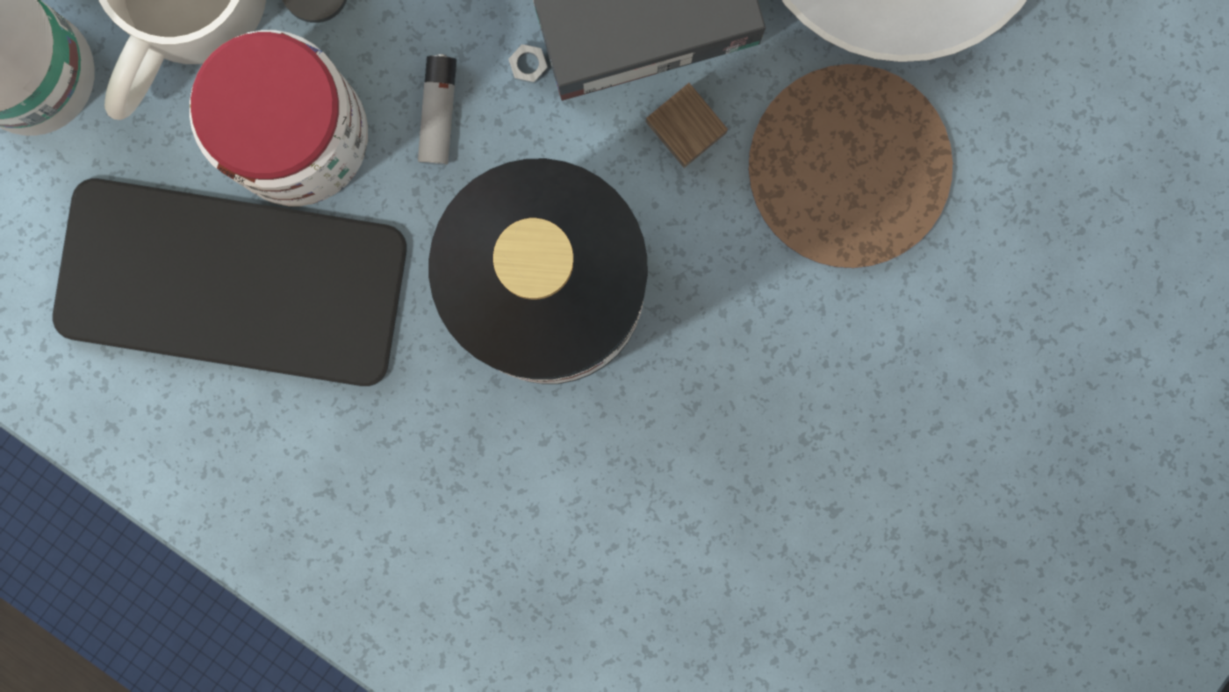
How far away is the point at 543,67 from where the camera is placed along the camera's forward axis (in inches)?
61.23

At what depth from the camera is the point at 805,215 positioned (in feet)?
5.111

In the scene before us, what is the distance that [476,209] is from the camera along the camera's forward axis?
1.308 meters

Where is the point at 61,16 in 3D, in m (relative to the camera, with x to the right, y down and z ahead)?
(-0.253, -0.151, 1.518)

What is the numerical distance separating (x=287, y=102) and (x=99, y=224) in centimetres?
17.7

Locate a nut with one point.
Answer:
[527, 51]

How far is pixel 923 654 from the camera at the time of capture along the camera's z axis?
5.109 ft

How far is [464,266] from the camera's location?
51.13 inches

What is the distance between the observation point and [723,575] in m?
1.558

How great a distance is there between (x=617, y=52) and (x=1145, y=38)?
0.846 feet

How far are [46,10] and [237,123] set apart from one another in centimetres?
11.1

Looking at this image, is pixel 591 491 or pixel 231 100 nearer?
pixel 231 100

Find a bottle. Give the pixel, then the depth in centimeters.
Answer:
(539, 270), 125.0 centimeters

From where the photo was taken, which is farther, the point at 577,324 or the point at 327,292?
the point at 327,292

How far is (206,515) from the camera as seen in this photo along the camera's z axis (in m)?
1.559

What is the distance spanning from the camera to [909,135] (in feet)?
5.114

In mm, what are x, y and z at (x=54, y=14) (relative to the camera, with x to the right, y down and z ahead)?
(-251, -148, 1488)

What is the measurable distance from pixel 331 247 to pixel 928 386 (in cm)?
28.7

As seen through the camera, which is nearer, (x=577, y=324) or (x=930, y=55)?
(x=577, y=324)
